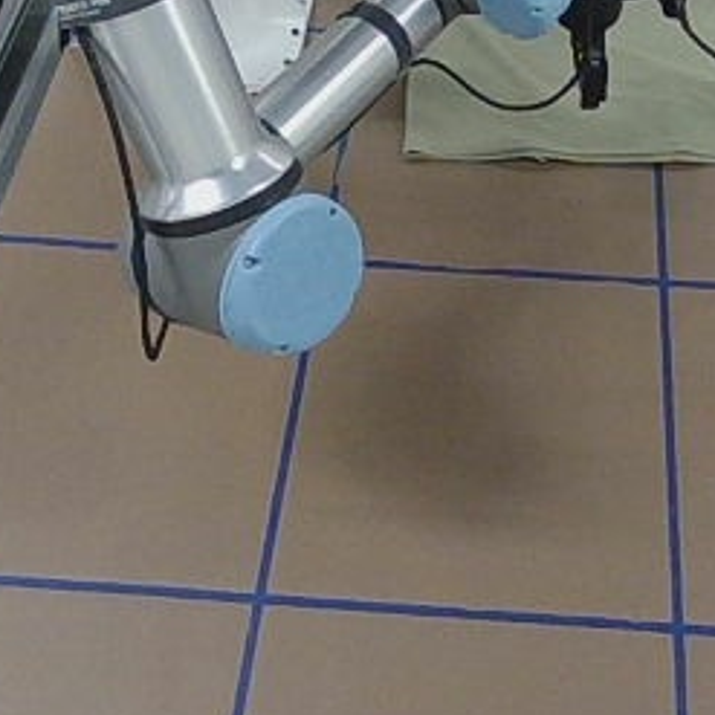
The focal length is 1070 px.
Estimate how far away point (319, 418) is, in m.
1.13
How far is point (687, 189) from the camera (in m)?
1.32
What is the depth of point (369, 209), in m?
1.29
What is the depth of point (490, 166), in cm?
134.1
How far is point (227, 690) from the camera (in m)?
0.97
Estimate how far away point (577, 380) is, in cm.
116.0
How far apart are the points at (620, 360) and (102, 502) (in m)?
0.56
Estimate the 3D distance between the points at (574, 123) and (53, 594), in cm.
81.8
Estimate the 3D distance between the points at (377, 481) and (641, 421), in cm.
28.5
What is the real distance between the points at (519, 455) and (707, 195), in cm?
43.0
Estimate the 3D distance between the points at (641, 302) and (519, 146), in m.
0.27
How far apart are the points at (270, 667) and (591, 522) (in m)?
0.34
